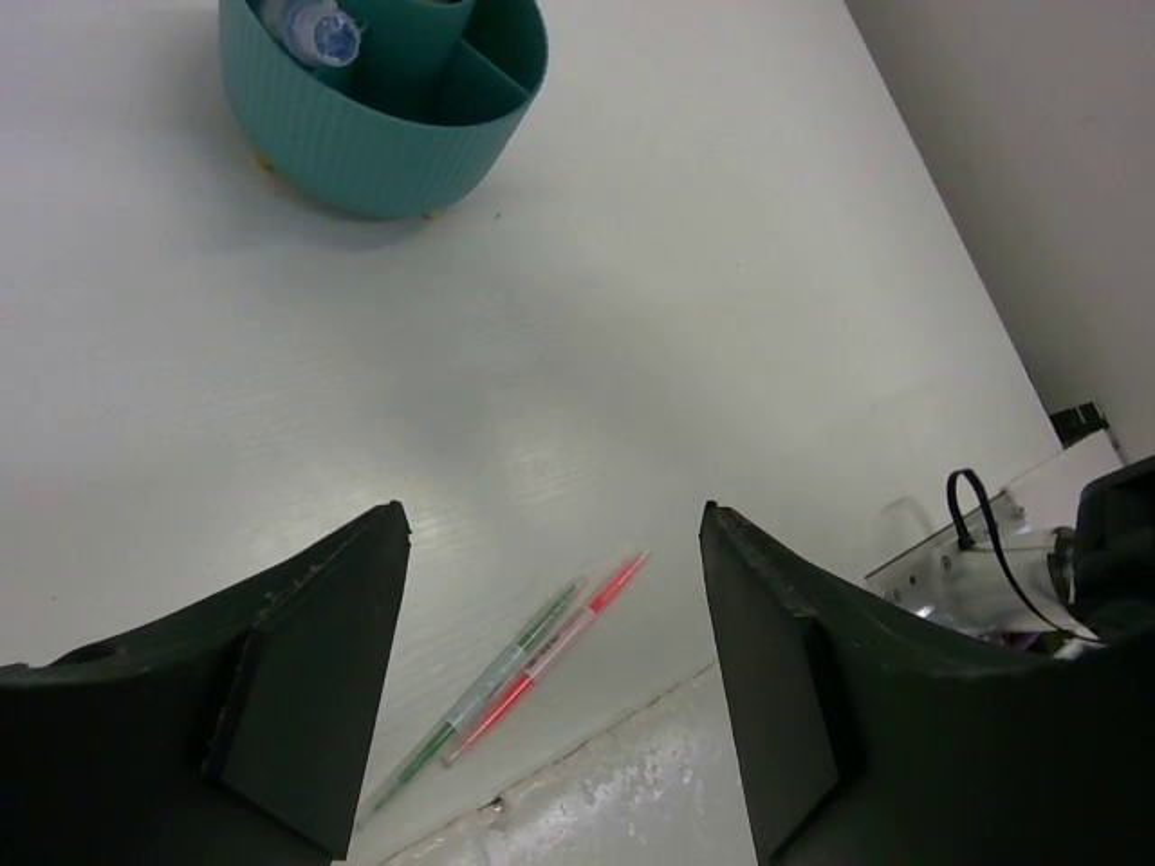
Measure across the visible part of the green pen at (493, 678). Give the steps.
Real size ≈ 14.5 cm
Opposite edges: (368, 817), (584, 579)
Apparent size = sqrt((584 - 368)^2 + (817 - 579)^2) = 321 px
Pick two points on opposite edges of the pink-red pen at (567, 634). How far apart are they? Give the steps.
Real size ≈ 14.7 cm
Opposite edges: (447, 763), (645, 552)
Apparent size = sqrt((645 - 447)^2 + (763 - 552)^2) = 289 px
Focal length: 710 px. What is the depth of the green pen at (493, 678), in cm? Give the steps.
Depth = focal length * real size / apparent size = 710 * 14.5 / 321 = 32.1 cm
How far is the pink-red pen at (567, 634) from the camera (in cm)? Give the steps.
Depth = focal length * real size / apparent size = 710 * 14.7 / 289 = 36.1 cm
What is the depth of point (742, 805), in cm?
37.1
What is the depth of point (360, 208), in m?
0.360
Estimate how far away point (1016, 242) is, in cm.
72.2
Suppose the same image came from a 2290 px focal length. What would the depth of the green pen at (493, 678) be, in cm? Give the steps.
Depth = focal length * real size / apparent size = 2290 * 14.5 / 321 = 103.4 cm
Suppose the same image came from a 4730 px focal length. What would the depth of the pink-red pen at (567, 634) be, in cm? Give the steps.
Depth = focal length * real size / apparent size = 4730 * 14.7 / 289 = 240.6 cm
